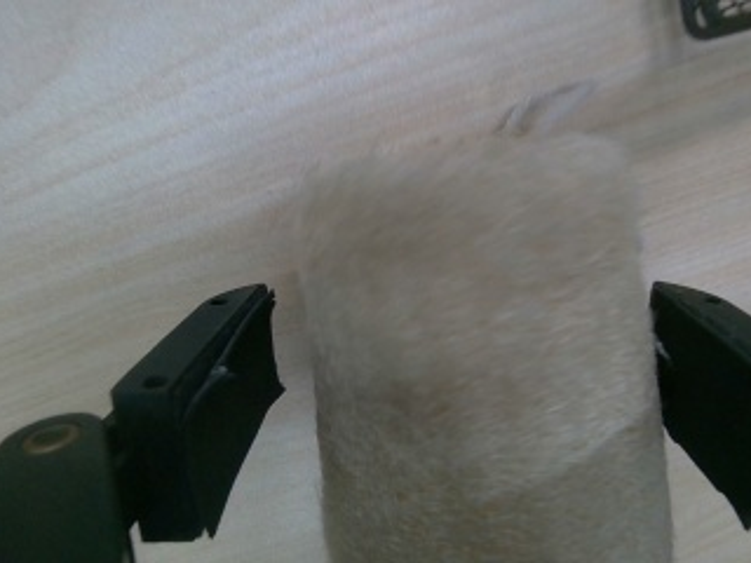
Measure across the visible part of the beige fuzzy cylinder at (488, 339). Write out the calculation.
True size ≈ 4.9 cm
Edge pixels: (314, 357), (648, 324)
Apparent size = √((648 − 314)² + (357 − 324)²) = 336 px
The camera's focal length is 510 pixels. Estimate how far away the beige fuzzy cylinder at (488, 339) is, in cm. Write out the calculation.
Depth = focal length × true size / apparent size = 510 × 4.9 / 336 = 7.4 cm
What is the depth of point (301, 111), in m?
0.112
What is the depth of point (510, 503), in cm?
7.0
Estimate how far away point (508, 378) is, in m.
0.068
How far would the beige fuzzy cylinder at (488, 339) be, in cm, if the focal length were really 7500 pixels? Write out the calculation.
Depth = focal length × true size / apparent size = 7500 × 4.9 / 336 = 109.4 cm
